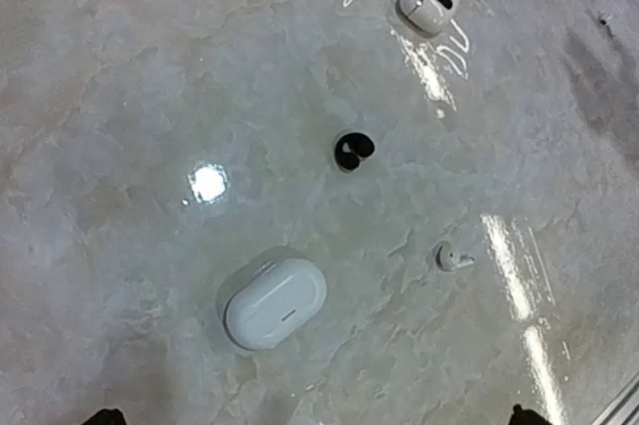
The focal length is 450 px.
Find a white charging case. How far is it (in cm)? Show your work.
Pixel: (284, 297)
Edges: (232, 339), (318, 269)
Apparent size = sqrt((318 - 232)^2 + (339 - 269)^2) = 111 px
Actual size ≈ 6.8 cm
Depth = focal length * actual size / apparent size = 450 * 6.8 / 111 = 27.6 cm
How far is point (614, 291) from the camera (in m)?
0.39
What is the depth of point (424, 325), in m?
0.32
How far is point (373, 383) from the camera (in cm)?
29.9
